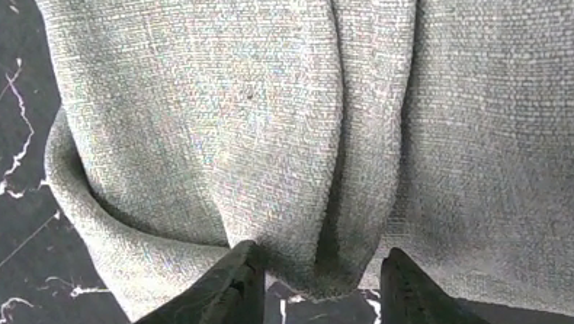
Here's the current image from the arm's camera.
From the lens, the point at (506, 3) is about 0.110 meters away.
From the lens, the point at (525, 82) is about 0.112 meters away.
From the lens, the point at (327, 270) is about 0.156 meters away.
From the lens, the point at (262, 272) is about 0.143 meters away.
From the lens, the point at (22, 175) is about 0.235 meters away.
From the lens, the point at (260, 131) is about 0.157 meters away.
